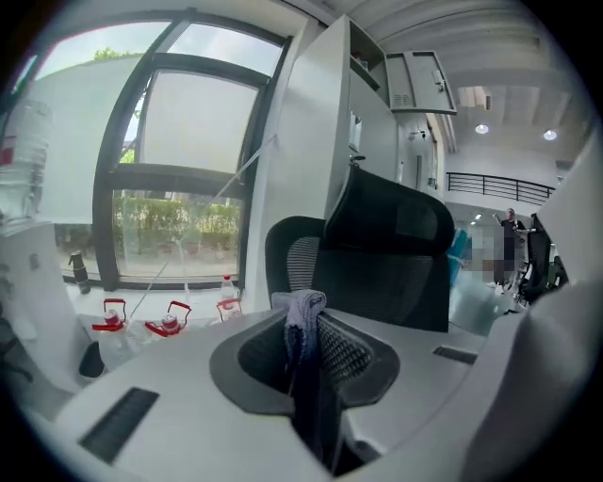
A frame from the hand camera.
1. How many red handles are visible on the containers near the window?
There are three red handles.
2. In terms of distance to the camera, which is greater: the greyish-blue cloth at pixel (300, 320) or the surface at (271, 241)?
The surface at (271, 241)
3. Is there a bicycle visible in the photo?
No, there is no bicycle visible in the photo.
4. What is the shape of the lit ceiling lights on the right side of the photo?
Round
